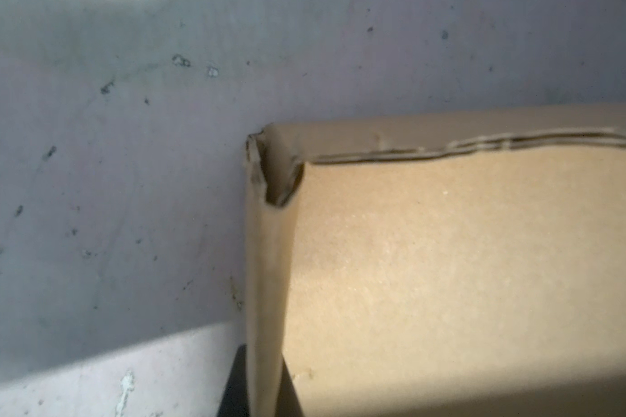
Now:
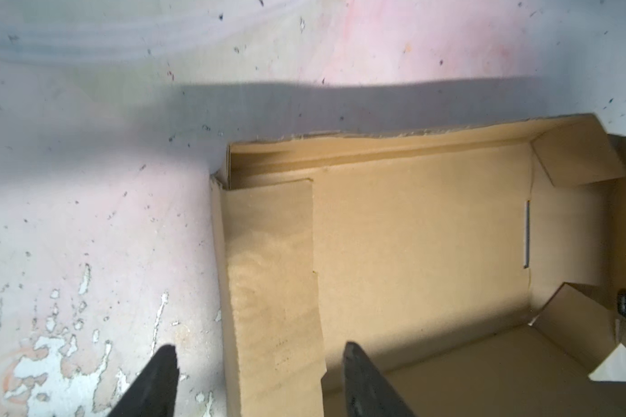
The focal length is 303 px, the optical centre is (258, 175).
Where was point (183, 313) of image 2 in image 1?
[163, 400]
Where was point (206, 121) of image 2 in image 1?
[179, 46]
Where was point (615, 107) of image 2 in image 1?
out of view
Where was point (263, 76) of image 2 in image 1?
out of view
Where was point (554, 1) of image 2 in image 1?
out of view
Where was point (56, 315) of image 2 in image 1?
out of view
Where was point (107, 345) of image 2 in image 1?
out of view
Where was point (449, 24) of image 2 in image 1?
out of view
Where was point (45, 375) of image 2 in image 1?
out of view
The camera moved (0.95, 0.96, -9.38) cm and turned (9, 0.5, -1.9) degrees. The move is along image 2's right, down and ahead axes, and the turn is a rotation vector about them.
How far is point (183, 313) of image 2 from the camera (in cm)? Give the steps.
Match in image 1: (163, 400)
Lens distortion: small, but non-square pixels can throw off triangulation
Estimated depth ≈ 18.8 cm
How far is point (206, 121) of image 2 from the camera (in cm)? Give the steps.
Match in image 1: (179, 46)
Lens distortion: small, but non-square pixels can throw off triangulation
Estimated depth ≈ 18.2 cm
